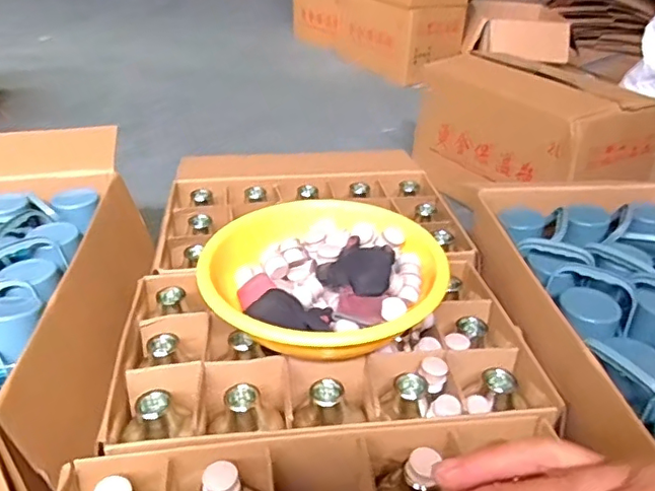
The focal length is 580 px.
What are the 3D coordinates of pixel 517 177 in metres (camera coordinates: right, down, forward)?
(0.567, -0.204, 1.732)

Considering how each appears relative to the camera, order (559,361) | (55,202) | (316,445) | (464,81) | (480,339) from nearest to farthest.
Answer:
(316,445), (559,361), (480,339), (55,202), (464,81)

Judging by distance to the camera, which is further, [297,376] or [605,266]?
[605,266]

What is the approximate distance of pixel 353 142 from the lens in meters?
2.551

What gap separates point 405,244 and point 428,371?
0.221 m

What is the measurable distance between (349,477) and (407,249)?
1.247ft

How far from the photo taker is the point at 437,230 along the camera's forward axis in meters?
1.184

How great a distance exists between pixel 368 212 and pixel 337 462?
1.375ft

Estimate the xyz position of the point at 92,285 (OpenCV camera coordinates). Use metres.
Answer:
(-0.382, 0.065, 0.945)

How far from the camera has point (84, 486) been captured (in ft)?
2.248

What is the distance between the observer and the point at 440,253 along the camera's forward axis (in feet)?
2.870

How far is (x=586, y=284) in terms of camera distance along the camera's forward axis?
0.934m

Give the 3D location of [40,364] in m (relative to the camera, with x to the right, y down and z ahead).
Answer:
(-0.364, 0.151, 0.736)

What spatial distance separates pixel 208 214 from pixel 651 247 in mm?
866

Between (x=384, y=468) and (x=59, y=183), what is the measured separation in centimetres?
81.8

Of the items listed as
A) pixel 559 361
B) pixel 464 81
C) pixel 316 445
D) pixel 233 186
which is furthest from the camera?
pixel 464 81

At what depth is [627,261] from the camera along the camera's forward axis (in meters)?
0.962

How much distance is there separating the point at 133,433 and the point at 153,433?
0.027 meters

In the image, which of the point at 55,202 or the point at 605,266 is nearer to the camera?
the point at 605,266

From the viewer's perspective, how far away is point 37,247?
0.955 metres

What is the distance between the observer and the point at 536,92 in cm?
163.5

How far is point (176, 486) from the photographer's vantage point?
693mm

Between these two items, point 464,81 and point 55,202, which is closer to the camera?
point 55,202
